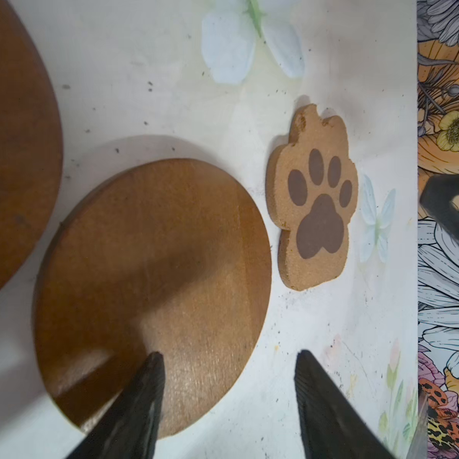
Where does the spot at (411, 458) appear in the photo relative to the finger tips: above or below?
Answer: below
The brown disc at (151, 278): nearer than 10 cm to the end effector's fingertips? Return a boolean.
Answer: true
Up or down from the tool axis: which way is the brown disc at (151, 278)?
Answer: up
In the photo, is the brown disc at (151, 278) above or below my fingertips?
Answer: above
